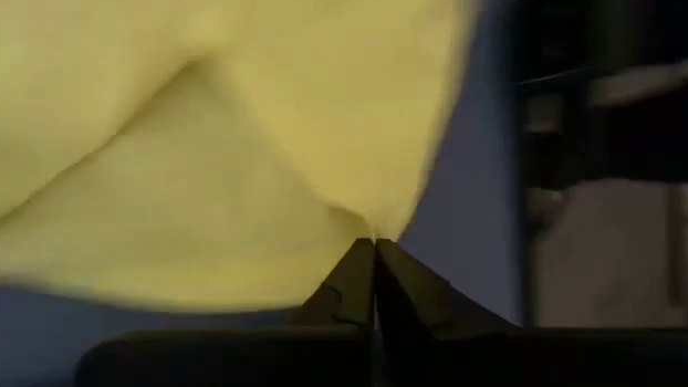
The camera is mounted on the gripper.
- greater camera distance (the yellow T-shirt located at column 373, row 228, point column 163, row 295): the yellow T-shirt located at column 373, row 228
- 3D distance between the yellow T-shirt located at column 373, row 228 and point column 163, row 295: 0.088 metres
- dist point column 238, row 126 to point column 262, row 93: 0.016 metres
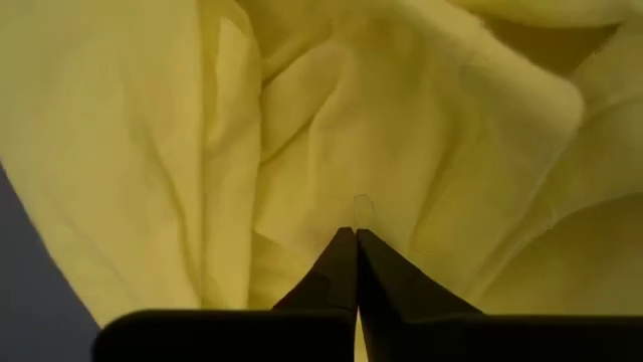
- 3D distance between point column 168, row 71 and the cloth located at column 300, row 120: 0.047 metres
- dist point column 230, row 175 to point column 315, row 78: 0.046 metres
